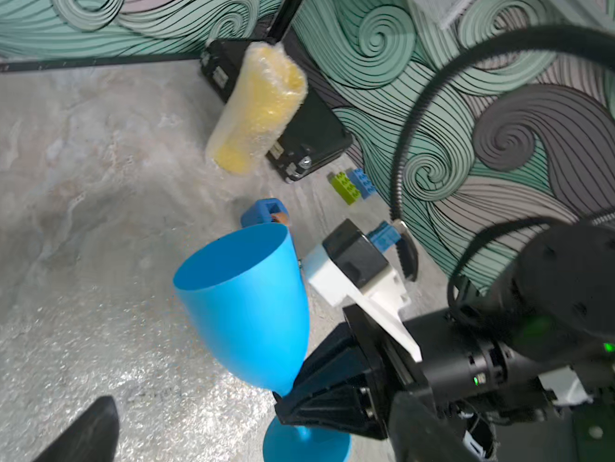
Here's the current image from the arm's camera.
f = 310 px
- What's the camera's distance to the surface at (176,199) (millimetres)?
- 422 millimetres
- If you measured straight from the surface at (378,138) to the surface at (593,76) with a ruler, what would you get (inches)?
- 14.0 inches
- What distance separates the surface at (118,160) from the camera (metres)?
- 0.395 metres
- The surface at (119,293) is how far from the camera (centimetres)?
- 32.2 centimetres
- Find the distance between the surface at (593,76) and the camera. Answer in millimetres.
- 596 millimetres
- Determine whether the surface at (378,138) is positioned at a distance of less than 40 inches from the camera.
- yes
